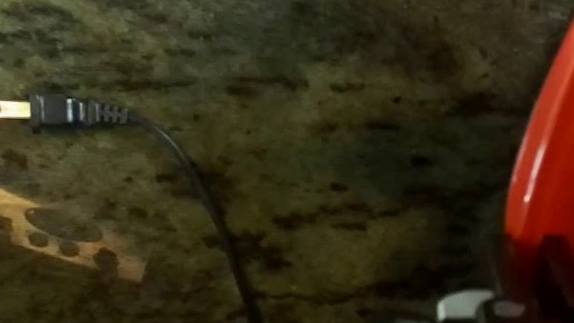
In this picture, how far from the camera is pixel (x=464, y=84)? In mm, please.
Roughly 321 millimetres
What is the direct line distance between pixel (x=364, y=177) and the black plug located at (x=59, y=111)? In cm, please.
Roughly 13.7 centimetres
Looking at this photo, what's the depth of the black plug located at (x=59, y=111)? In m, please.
Roughly 0.303 metres
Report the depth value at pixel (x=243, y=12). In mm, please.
Roughly 309 millimetres
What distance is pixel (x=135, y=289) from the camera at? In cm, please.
Roughly 35.8 centimetres
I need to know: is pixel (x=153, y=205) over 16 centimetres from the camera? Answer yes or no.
Yes
